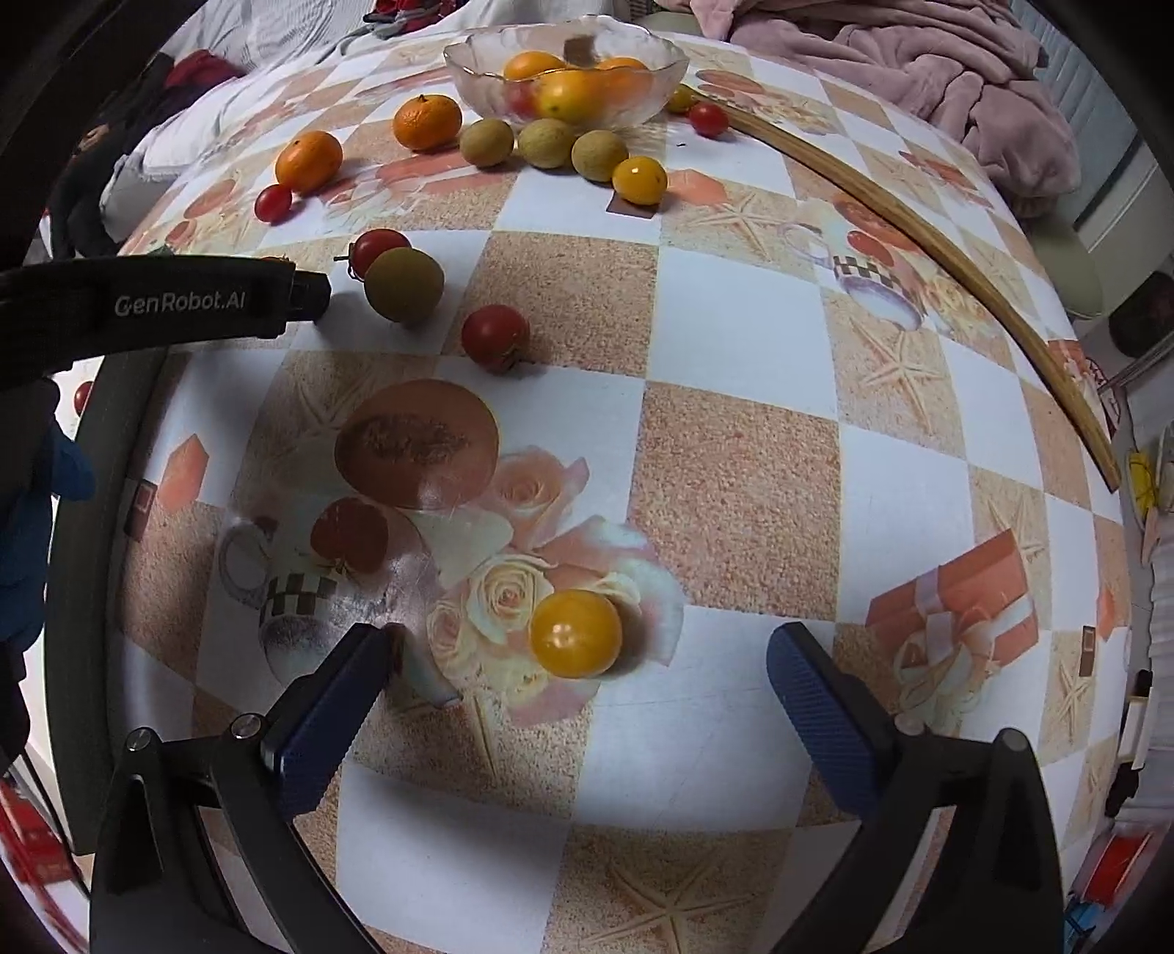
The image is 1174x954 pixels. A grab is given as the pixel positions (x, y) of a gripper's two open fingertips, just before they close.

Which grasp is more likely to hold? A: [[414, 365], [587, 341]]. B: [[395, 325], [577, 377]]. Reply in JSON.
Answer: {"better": "A", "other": "blocked"}

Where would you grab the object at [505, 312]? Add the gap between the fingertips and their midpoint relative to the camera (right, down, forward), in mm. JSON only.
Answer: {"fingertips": [[489, 404], [507, 302]], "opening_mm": 39, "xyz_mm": [-23, -46, 130]}

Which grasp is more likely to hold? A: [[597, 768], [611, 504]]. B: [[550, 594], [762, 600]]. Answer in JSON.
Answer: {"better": "A", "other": "finger_hits_object"}

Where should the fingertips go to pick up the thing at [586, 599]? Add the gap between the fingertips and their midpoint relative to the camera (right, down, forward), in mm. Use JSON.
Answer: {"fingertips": [[489, 619], [664, 650]], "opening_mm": 44, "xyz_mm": [0, 33, 106]}

